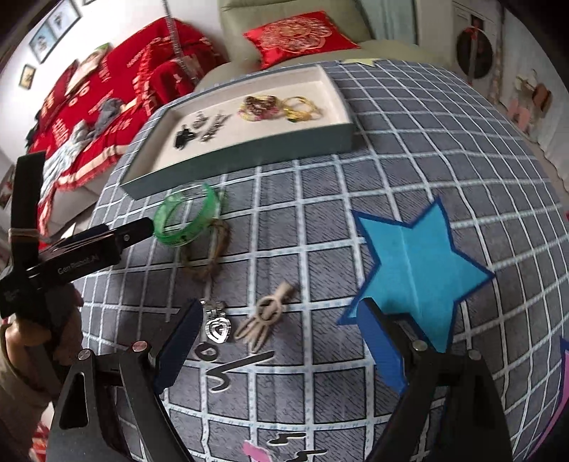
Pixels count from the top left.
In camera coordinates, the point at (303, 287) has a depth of 15cm.
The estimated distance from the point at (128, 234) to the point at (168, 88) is 89cm.
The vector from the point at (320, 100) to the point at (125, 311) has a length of 35cm.
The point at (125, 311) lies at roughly 18cm from the camera.
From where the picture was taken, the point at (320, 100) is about 25cm away.
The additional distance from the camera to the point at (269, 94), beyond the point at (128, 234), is 15cm.
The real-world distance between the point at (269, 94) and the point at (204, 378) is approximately 38cm.
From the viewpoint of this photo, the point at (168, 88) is 66cm away.
